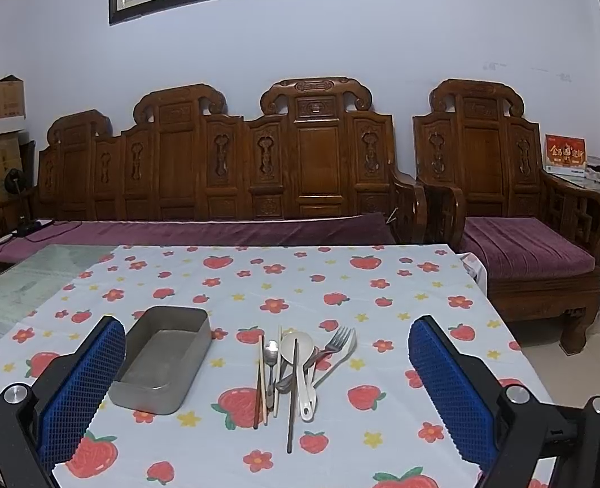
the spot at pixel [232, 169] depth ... 1.62m
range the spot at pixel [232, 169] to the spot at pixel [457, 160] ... 1.09m
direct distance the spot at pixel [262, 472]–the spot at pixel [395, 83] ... 1.61m
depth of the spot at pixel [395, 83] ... 1.49m
